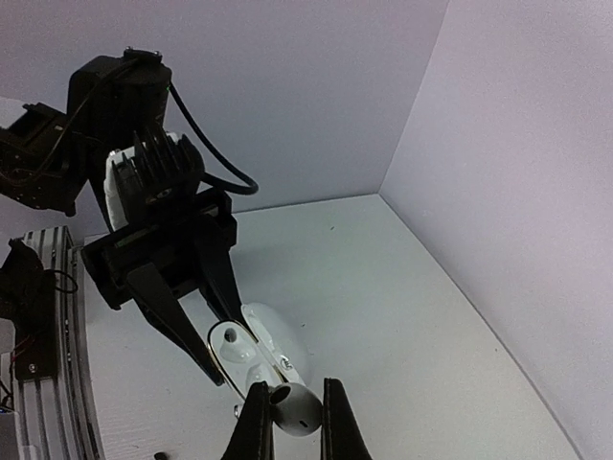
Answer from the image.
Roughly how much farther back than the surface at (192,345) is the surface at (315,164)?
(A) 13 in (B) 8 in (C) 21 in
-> (C) 21 in
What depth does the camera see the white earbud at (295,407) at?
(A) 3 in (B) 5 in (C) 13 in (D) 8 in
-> (A) 3 in
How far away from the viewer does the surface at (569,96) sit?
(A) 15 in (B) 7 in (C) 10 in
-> (A) 15 in
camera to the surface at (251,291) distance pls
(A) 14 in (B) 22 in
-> (B) 22 in
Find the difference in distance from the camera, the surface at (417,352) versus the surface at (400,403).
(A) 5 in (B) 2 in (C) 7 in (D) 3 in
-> (D) 3 in
